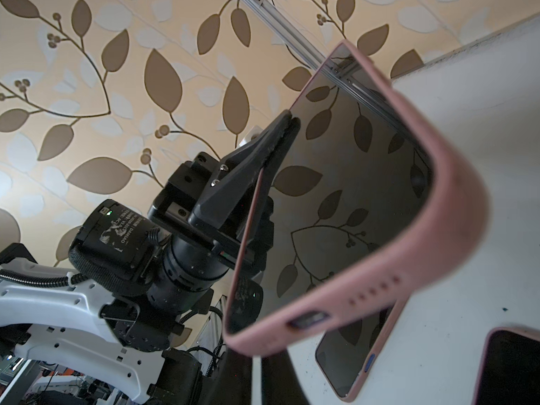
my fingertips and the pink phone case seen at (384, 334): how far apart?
Approximately 24.6 cm.
